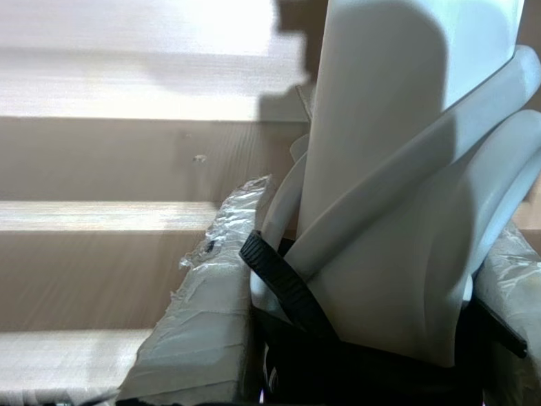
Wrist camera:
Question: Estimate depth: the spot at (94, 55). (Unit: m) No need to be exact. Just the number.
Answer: 0.50

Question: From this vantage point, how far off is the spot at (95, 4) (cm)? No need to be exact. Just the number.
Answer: 49

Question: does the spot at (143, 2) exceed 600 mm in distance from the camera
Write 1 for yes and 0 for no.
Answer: 0

